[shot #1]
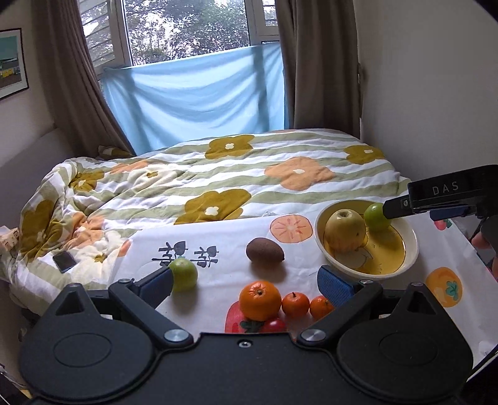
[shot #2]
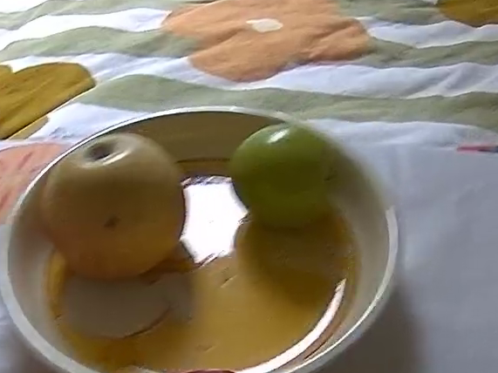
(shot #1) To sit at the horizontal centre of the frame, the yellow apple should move left.
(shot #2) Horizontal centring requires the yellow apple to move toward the right.
